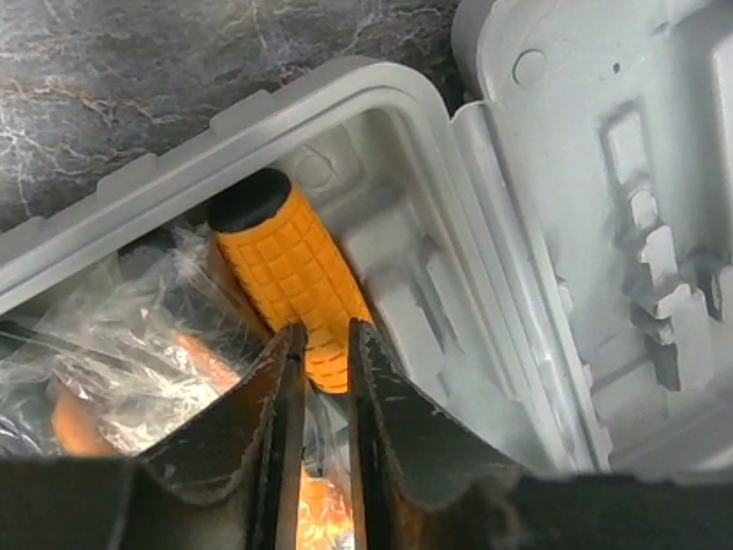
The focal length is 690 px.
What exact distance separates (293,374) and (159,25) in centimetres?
7.2

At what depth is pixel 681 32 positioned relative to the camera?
16.5 cm

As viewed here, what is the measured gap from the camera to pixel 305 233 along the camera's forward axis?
139 millimetres

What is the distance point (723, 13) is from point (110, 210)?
143mm

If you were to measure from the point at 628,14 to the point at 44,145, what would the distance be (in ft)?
0.431

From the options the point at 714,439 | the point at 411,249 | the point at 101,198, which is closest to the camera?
the point at 101,198

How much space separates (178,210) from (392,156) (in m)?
0.046

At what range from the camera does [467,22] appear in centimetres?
13.5

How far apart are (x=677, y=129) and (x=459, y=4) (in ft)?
0.228

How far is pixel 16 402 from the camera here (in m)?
0.134

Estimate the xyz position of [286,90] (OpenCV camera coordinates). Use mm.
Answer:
(-16, -36, 132)

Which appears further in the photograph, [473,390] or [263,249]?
[473,390]

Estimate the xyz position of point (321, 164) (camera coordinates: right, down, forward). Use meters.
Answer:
(-0.010, -0.024, 0.152)

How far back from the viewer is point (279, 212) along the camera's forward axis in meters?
0.135

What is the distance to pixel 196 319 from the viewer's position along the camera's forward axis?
0.456ft

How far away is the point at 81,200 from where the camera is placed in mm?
133

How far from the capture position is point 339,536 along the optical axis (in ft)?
0.591

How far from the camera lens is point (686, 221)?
0.196 m

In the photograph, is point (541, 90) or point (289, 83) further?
point (541, 90)

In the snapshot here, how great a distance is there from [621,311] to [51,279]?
157 mm

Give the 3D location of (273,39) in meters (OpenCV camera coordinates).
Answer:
(-0.019, -0.048, 0.139)

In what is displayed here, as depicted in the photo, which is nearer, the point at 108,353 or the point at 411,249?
the point at 108,353

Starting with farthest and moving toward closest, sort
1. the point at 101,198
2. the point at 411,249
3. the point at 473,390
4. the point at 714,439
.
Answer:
the point at 714,439
the point at 473,390
the point at 411,249
the point at 101,198
